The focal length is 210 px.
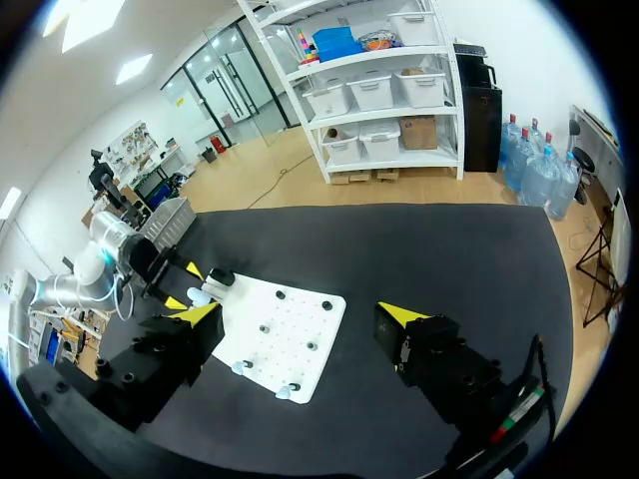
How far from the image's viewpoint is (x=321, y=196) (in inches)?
68.98

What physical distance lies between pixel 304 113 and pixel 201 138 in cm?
367.5

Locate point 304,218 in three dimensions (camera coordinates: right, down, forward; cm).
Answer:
(-0.6, -3.1, 43.8)

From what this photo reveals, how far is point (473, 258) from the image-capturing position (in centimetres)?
23.8

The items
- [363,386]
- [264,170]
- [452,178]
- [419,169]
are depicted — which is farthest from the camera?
[264,170]

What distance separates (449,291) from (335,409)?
209 millimetres

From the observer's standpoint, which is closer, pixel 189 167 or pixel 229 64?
pixel 229 64

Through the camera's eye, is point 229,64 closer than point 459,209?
No

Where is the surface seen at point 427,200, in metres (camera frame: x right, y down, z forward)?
(0.839, -0.228, 1.285)

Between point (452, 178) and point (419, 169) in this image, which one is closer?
point (452, 178)

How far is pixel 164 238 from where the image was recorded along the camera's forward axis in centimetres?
54.3

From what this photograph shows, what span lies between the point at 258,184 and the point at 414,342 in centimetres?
242.7

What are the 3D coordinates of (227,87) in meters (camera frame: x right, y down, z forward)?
(-1.446, -2.647, 2.968)

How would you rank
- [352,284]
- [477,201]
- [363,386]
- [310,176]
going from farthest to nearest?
1. [310,176]
2. [477,201]
3. [352,284]
4. [363,386]

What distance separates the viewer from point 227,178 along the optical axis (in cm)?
284.3

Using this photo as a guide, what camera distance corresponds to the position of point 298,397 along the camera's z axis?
0.676ft

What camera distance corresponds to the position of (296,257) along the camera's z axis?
0.373m

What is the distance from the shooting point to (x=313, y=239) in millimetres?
390

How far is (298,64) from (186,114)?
3.529 m

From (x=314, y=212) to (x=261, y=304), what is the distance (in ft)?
0.710

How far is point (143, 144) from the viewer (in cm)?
288.8

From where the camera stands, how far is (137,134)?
2724mm

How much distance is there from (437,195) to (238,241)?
4.540 ft
